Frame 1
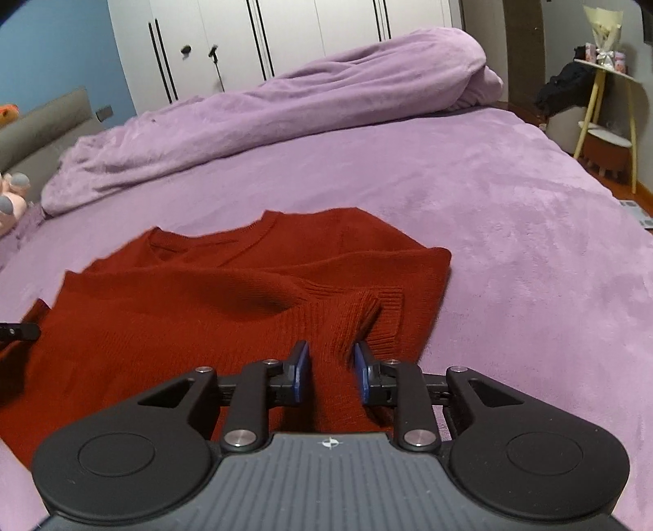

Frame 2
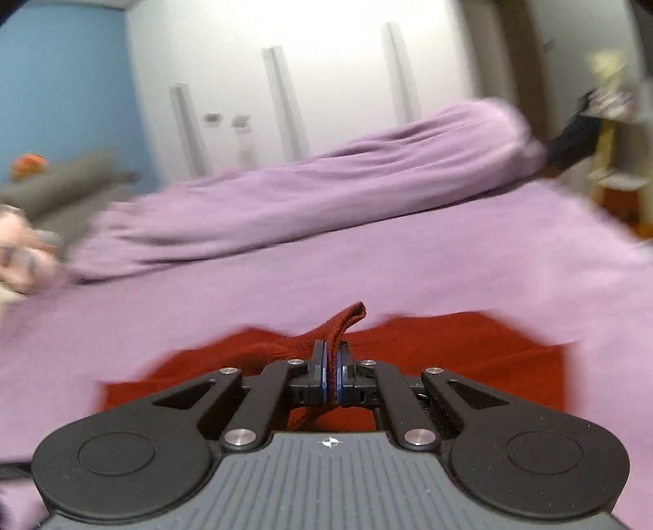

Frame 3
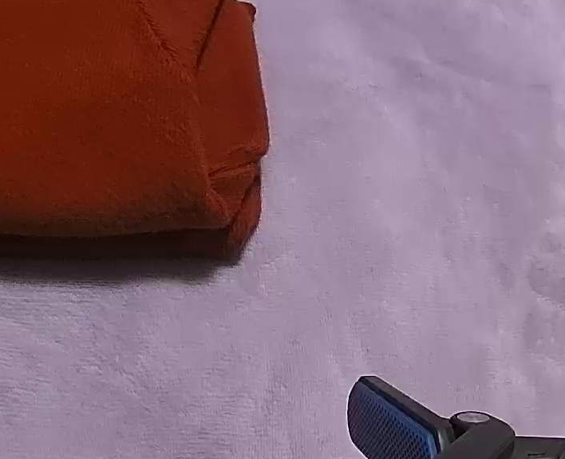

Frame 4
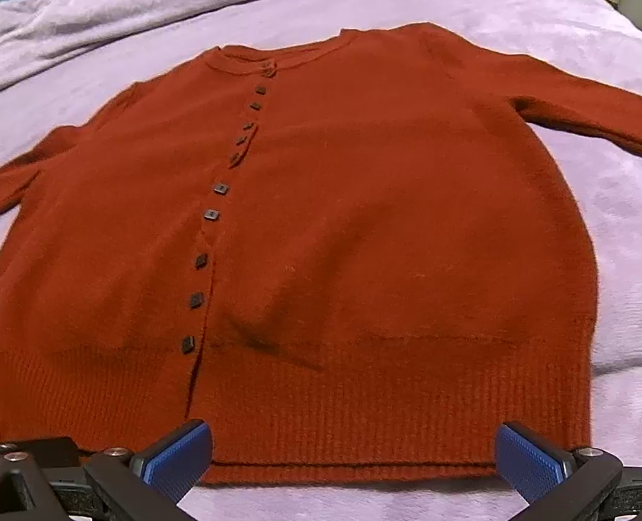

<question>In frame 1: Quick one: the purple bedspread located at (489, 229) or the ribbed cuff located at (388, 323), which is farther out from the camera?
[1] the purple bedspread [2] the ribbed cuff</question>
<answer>1</answer>
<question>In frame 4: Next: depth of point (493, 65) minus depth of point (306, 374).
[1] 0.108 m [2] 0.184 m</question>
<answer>2</answer>
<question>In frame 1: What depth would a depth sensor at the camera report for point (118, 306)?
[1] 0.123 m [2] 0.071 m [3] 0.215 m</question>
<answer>3</answer>
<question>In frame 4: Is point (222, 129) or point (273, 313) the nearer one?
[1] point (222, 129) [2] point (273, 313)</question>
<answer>2</answer>
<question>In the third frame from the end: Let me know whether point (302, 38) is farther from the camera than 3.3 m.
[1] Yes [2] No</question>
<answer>2</answer>
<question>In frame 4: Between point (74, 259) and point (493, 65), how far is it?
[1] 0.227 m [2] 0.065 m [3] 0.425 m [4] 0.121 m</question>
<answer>3</answer>
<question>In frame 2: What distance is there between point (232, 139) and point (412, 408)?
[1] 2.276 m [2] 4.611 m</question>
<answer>1</answer>
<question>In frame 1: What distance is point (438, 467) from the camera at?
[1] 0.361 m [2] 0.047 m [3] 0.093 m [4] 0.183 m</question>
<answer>2</answer>
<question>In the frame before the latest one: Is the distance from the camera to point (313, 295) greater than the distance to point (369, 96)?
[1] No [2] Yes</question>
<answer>1</answer>
